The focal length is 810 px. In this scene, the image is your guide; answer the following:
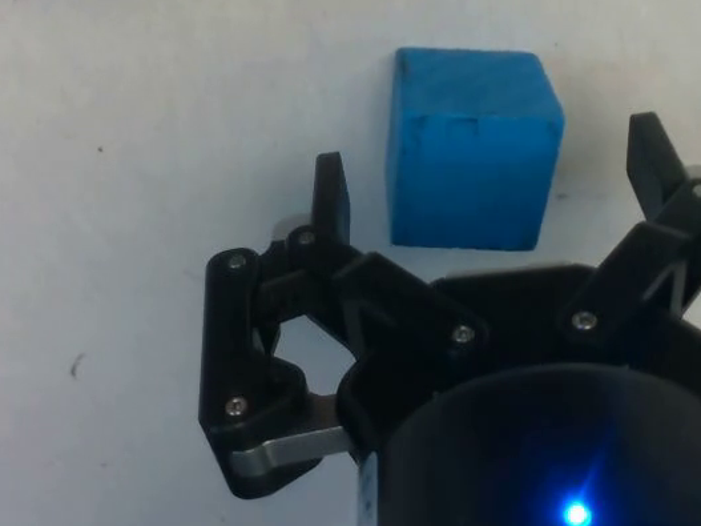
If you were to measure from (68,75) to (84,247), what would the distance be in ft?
0.24

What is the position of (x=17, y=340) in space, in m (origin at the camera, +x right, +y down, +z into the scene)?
(-0.145, 0.034, 0.361)

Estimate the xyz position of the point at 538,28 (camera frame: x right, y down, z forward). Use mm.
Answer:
(63, -79, 272)

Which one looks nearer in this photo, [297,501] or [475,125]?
[475,125]

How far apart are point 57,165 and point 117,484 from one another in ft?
0.62

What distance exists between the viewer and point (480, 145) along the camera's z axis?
242 mm

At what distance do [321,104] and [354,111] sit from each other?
0.01 meters

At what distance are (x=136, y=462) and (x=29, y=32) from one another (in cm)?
22.3

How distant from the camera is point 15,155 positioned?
304 mm

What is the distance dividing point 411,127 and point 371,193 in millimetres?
74

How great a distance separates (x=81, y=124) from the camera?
29.6 centimetres

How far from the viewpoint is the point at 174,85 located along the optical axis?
0.29 m

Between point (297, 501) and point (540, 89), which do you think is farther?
point (297, 501)

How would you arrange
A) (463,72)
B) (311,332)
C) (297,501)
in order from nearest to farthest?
(463,72) < (311,332) < (297,501)

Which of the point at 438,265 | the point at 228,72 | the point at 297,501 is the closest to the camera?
the point at 228,72

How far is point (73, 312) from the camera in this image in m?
0.35

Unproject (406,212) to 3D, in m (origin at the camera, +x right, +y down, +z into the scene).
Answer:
(0.018, -0.016, 0.256)

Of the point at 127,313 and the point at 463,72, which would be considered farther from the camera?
the point at 127,313

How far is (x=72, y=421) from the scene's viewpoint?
0.39m

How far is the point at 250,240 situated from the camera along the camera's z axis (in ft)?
1.07

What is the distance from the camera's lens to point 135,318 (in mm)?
352

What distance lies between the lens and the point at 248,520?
44.0cm

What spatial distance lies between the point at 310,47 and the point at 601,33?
99 millimetres
